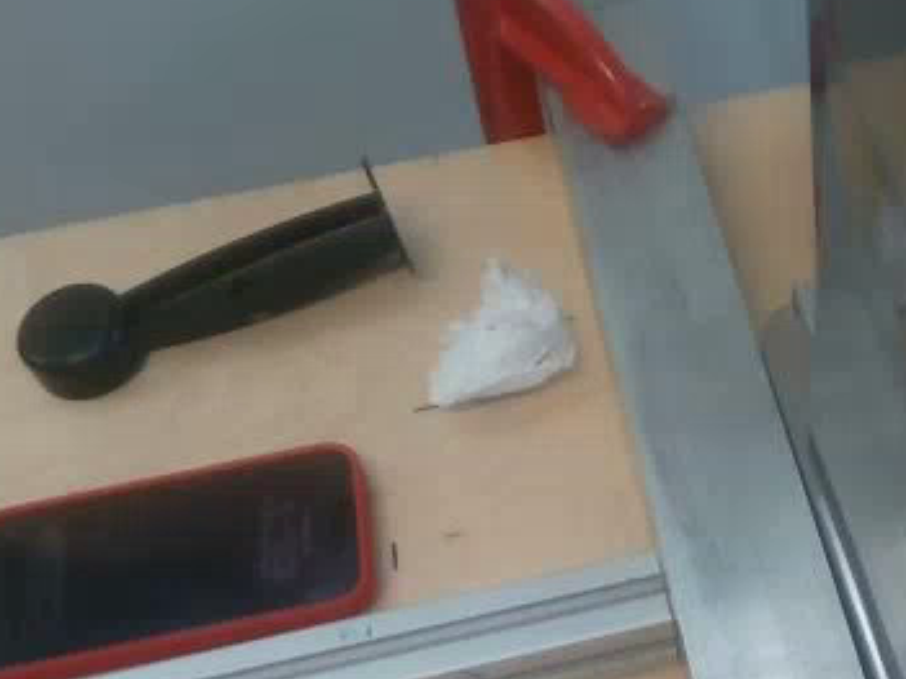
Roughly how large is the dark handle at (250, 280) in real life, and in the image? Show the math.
Physical size ~ 11.5 cm
Endpoints: (128, 328), (392, 225)
Size in pixels = sqrt((392 - 128)**2 + (328 - 225)**2) = 283 px
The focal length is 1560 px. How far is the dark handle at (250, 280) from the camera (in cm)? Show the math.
Distance from the camera = focal length * physical size / size in pixels = 1560 * 11.5 / 283 = 63.4 cm
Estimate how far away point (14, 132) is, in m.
1.094
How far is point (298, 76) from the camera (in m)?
1.089
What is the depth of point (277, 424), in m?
0.621
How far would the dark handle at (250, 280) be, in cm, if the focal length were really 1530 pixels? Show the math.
Distance from the camera = focal length * physical size / size in pixels = 1530 * 11.5 / 283 = 62.2 cm
